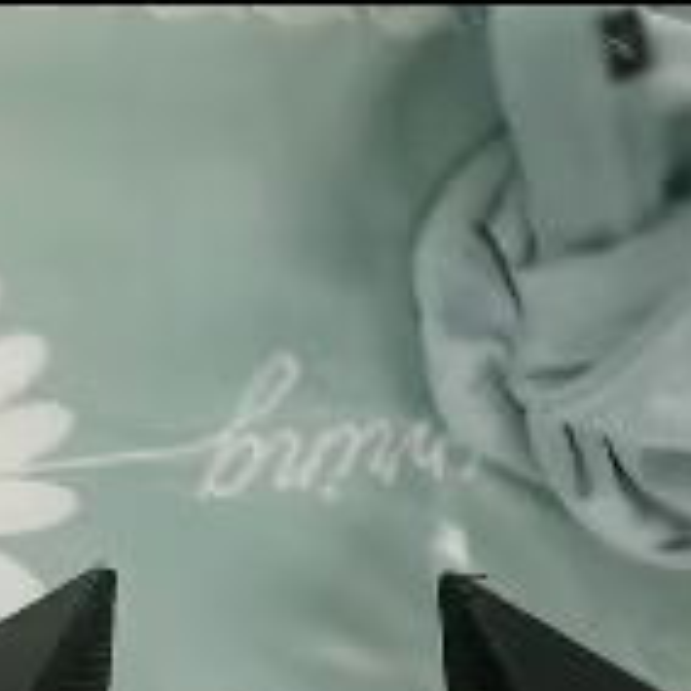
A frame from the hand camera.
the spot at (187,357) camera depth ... 11.9 inches
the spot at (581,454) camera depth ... 14.2 inches
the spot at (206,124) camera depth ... 11.9 inches
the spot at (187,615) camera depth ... 11.9 inches
